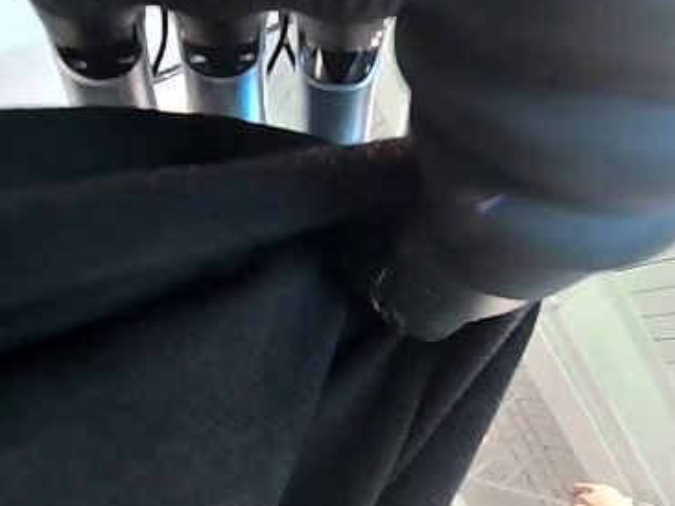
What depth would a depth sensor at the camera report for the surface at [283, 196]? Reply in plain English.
It's about 10.2 cm away.

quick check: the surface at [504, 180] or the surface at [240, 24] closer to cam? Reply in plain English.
I'd say the surface at [504, 180].

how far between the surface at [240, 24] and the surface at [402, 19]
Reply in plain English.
Close to 5.6 cm.

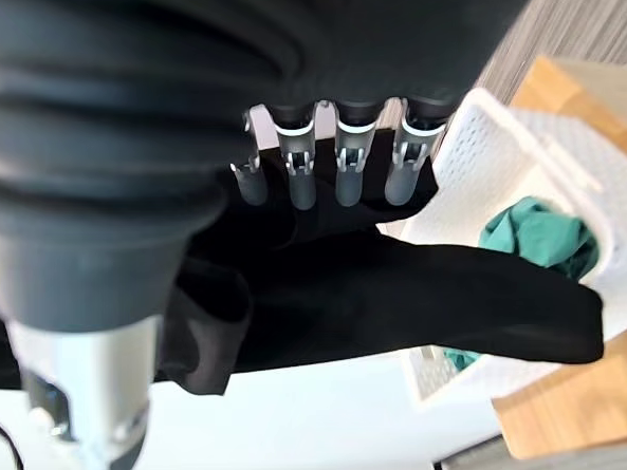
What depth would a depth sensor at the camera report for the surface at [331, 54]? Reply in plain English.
It's about 7.6 cm away.

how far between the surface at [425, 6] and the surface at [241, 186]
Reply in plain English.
Close to 11.1 cm.

